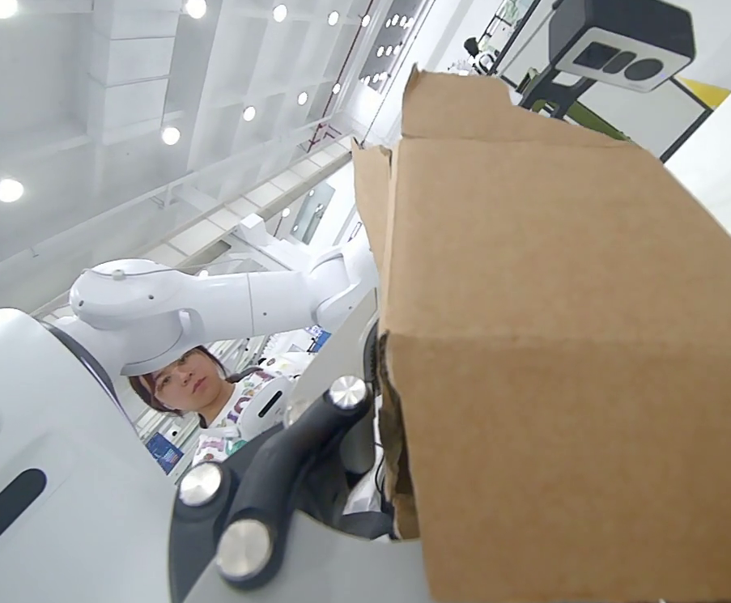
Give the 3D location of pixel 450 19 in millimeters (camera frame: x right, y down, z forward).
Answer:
(1016, -3481, 4309)

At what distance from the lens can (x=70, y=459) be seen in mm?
342

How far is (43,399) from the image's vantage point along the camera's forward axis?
345mm

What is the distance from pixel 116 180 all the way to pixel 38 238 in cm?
96.7

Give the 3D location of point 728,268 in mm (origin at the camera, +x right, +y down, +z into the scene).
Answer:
(73, -6, 66)

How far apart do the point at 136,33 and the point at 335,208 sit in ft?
9.725

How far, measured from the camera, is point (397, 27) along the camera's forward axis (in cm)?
491.6

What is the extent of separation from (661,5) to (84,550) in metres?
0.539

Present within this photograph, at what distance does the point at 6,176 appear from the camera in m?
3.465

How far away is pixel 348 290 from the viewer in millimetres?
523

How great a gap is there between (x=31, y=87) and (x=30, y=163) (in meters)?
0.660

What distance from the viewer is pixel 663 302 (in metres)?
0.063

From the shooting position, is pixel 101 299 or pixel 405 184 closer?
pixel 405 184

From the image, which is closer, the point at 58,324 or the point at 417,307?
the point at 417,307

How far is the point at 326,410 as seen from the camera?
0.083 metres

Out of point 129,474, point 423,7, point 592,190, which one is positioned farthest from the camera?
point 423,7

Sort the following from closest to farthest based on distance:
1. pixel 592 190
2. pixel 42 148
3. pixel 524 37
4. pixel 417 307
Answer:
pixel 417 307 < pixel 592 190 < pixel 524 37 < pixel 42 148

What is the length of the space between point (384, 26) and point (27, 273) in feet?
16.935

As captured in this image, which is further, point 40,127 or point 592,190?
point 40,127

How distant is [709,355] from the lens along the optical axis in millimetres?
56

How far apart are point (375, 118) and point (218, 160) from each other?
2279 mm

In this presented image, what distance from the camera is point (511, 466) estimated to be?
0.181 ft

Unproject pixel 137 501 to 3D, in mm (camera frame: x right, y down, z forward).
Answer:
(-212, 185, 382)
